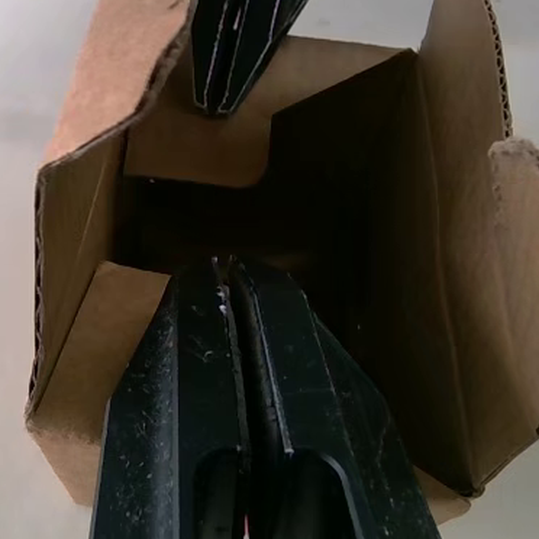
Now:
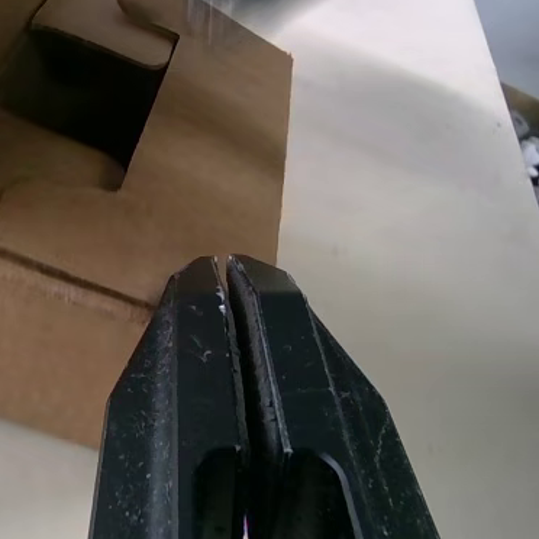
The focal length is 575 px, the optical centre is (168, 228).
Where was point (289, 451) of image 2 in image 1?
on the gripper
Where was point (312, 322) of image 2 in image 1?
on the gripper
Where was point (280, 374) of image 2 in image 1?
on the gripper
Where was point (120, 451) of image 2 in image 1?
on the gripper
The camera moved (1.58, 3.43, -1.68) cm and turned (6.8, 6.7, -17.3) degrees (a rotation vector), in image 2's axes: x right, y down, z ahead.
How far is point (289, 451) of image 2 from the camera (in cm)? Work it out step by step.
In image 1: it moves with the camera, so can't triangulate
Estimated depth ≈ 5.5 cm
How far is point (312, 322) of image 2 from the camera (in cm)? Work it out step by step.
In image 1: it moves with the camera, so can't triangulate
Estimated depth ≈ 7.0 cm
